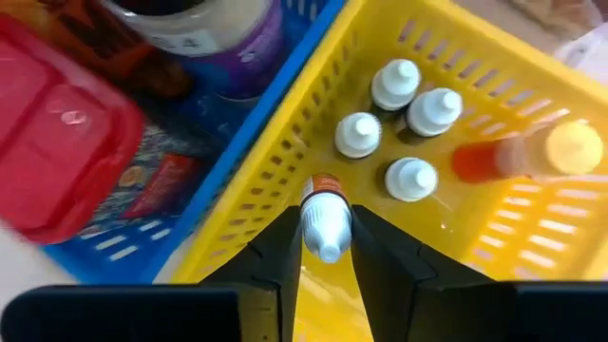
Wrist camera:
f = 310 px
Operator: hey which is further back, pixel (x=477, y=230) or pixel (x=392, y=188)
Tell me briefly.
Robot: Pixel (x=477, y=230) is farther.
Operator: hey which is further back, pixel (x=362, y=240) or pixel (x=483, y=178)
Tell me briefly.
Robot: Pixel (x=483, y=178) is farther.
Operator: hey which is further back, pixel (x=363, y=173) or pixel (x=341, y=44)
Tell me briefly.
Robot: Pixel (x=363, y=173) is farther.
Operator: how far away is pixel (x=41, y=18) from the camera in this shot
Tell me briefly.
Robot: Estimated at 100 millimeters.
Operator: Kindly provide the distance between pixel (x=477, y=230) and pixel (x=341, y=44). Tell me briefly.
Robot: Roughly 110 millimeters in a straight line.
